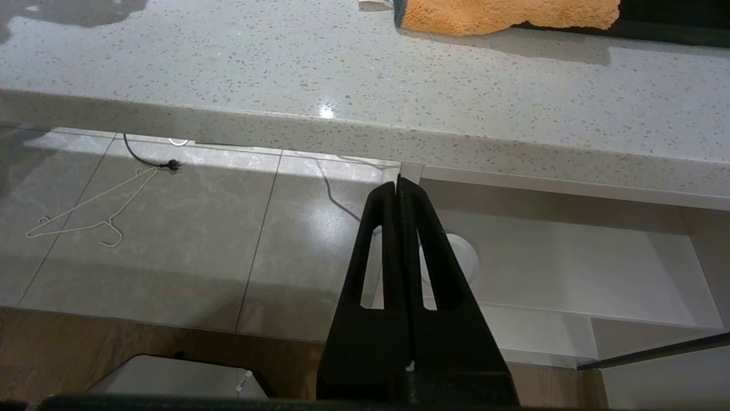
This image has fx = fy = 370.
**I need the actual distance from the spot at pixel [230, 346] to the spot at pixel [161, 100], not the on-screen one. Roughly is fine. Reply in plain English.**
As the crow flies, the spot at pixel [230, 346] to the spot at pixel [161, 100] is 35 in.

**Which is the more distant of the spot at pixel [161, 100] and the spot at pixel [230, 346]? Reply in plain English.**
Between the spot at pixel [161, 100] and the spot at pixel [230, 346], the more distant from the lens is the spot at pixel [230, 346].

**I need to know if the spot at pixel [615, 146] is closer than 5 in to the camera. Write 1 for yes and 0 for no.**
0

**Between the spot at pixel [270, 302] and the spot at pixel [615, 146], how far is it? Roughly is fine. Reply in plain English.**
Between the spot at pixel [615, 146] and the spot at pixel [270, 302], the distance is 39 in.

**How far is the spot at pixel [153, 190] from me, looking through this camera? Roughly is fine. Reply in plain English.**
From the lens, the spot at pixel [153, 190] is about 49 in away.

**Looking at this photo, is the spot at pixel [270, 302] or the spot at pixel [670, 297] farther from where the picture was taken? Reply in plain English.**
From the camera's viewpoint, the farther of the spot at pixel [270, 302] and the spot at pixel [670, 297] is the spot at pixel [270, 302].

